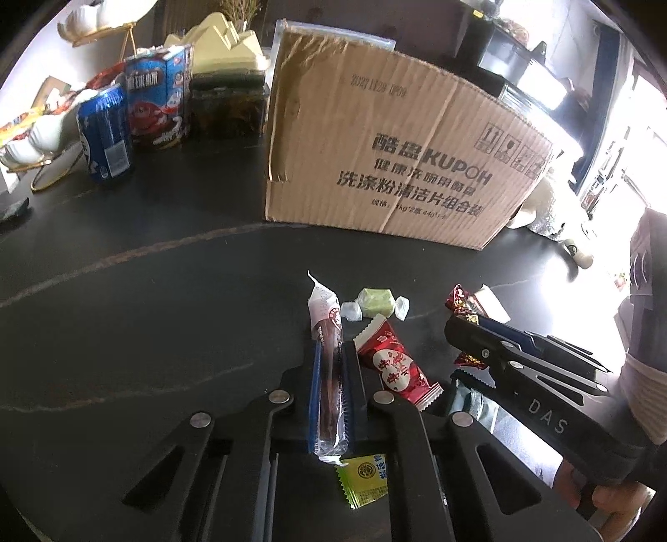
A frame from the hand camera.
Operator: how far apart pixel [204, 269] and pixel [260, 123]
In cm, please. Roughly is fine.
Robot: 23
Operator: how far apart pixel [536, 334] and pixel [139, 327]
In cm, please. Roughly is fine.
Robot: 27
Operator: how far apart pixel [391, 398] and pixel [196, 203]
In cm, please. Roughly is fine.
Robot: 22
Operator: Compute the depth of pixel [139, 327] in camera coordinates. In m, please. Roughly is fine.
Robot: 0.13
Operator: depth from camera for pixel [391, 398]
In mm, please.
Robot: 78
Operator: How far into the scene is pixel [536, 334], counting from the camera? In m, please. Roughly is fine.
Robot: 0.13
